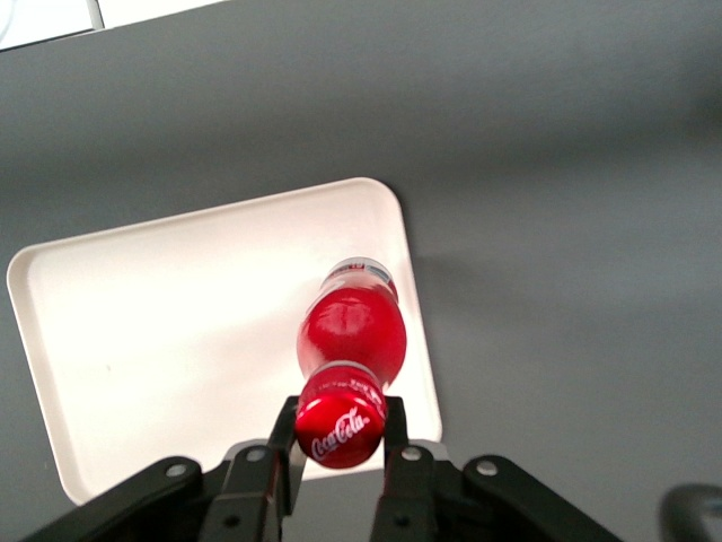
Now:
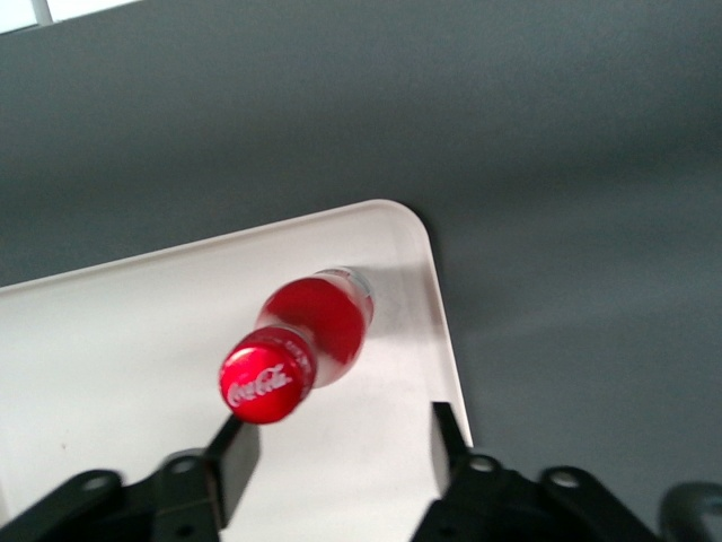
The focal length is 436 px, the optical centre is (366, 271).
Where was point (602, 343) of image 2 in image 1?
[540, 303]
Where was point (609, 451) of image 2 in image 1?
[542, 391]
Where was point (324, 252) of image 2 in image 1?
[316, 221]
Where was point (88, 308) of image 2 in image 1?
[120, 261]
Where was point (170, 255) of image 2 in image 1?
[190, 219]
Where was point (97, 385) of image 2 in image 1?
[126, 325]
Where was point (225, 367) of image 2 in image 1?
moved
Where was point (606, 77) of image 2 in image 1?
[550, 86]
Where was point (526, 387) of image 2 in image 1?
[477, 337]
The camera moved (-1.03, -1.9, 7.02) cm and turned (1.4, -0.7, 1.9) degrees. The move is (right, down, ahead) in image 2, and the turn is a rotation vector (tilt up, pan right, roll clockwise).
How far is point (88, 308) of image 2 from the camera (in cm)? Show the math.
Match in image 1: (120, 261)
Lens distortion: small
Corrected for the turn = (120, 261) rotated by (-1.4, 0.7, -1.9) degrees = (127, 280)
Disparity in x = 127 - 88 = 39 px
Pixels from centre = 127 - 366 = -239 px
Depth = (focal length * move right - pixels from centre * move ahead) / disparity = (436 * (-1.03) - (-239) * 7.02) / 39 = (-449.08 - (-1677.78)) / 39 = 1228.7 / 39 = 31.5 cm
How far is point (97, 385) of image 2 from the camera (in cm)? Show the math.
Match in image 1: (126, 325)
Lens distortion: small
Corrected for the turn = (126, 325) rotated by (-1.4, 0.7, -1.9) degrees = (134, 343)
Disparity in y = 343 - 385 = -42 px
Pixels from centre = 343 - 271 = 72 px
Depth = (focal length * move down - pixels from centre * move ahead) / disparity = (436 * (-1.9) - 72 * 7.02) / (-42) = (-828.4 - 505.44) / (-42) = -1333.84 / (-42) = 31.8 cm
